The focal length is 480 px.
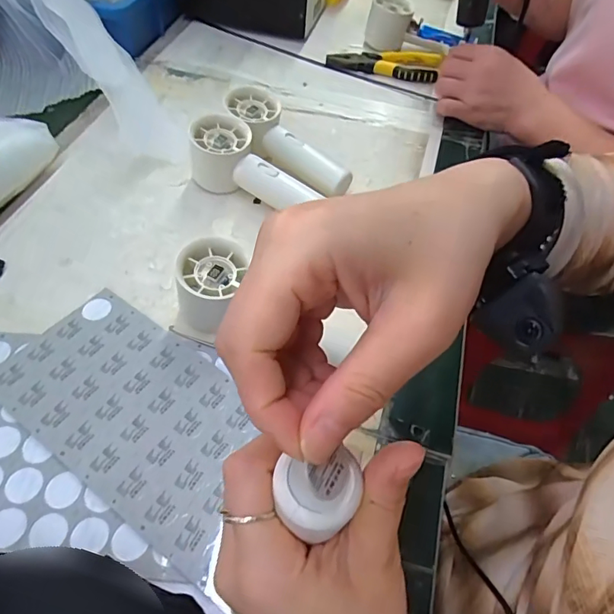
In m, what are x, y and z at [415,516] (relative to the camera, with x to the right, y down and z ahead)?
(0.070, 0.136, 0.309)

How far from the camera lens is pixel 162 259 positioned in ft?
1.373

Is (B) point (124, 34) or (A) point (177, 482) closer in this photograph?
(A) point (177, 482)

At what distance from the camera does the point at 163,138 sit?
50.4 centimetres

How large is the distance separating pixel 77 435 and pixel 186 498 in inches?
3.42

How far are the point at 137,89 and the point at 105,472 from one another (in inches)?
15.52

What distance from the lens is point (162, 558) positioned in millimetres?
283

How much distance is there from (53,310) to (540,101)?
1.721ft

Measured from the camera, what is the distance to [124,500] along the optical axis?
0.298 m

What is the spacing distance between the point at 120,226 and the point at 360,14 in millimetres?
515

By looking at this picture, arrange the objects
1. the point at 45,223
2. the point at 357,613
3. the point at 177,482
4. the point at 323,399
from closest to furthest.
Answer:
the point at 323,399, the point at 357,613, the point at 177,482, the point at 45,223

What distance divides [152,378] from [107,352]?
42mm

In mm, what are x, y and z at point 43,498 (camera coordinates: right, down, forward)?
(-165, 120, 298)

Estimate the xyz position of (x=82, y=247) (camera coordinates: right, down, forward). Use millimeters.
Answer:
(-195, -52, 415)

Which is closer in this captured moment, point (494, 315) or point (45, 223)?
point (494, 315)

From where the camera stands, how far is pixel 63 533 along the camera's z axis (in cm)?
28.6

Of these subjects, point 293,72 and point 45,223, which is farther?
point 293,72

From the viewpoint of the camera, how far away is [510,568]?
316 millimetres

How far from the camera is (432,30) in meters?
0.626

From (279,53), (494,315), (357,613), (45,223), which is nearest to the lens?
(357,613)

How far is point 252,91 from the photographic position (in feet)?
1.579

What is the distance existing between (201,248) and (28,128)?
0.231 m

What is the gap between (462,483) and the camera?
0.416 m
